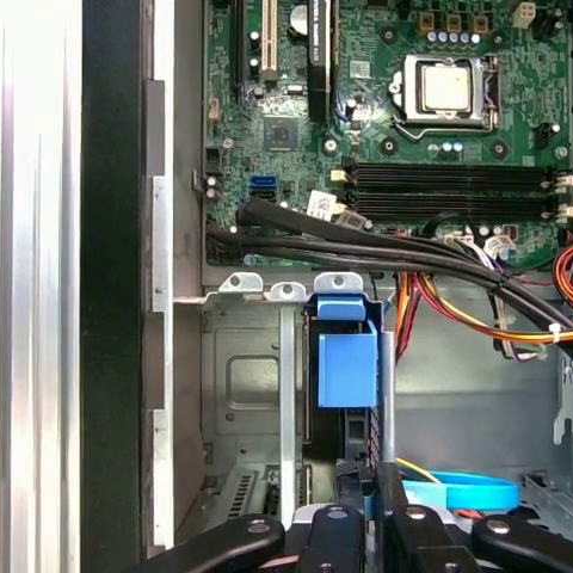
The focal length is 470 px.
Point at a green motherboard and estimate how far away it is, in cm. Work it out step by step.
Pixel: (262, 131)
Edges: (205, 112), (568, 112)
Size in pixels = 568 - 205 = 363 px
Actual size ≈ 24.4 cm
Depth = focal length · actual size / size in pixels = 470 · 24.4 / 363 = 31.6 cm
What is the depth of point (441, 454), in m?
0.327
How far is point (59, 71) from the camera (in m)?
0.314
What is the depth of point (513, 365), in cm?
33.4
